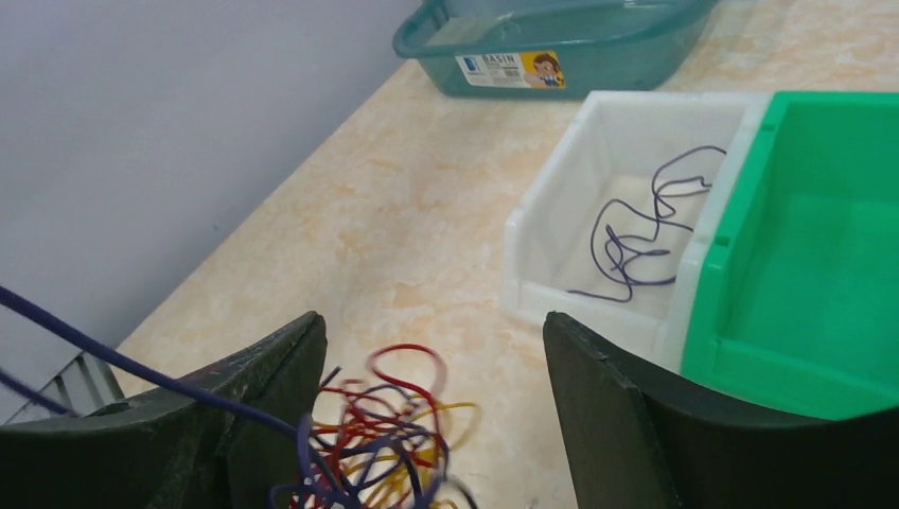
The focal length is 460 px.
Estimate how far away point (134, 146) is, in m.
0.544
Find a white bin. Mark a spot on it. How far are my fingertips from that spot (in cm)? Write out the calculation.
Where the fingertips would meet: pixel (437, 321), depth ~ 14.9 cm
White bin: pixel (635, 129), depth ~ 34.7 cm
Ahead = object depth - fingertip depth = 34.7 - 14.9 = 19.8 cm
Right of the fingertips ~ 14.5 cm
Down from the fingertips ~ -11.7 cm
Distance = sqrt(ahead**2 + right**2 + down**2) = sqrt(19.8**2 + 14.5**2 + (-11.7)**2) = 27.2 cm
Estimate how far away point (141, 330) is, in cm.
54.8
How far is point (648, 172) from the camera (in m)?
0.372
